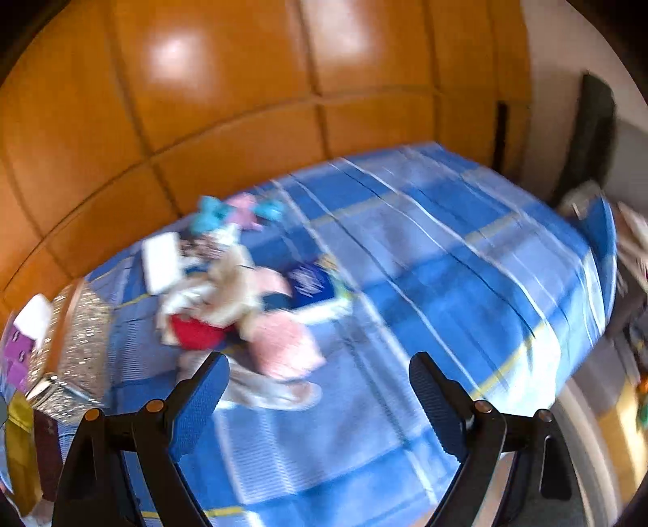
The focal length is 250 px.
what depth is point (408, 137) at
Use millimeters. Depth: 591 mm.
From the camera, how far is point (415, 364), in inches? Looks like 3.9 in.
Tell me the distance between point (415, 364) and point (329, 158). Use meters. Roughly 0.577 m.
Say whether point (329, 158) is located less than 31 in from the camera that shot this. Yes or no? Yes.
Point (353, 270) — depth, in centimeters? Maybe 29.0 cm.
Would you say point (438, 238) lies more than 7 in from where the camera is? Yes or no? Yes.
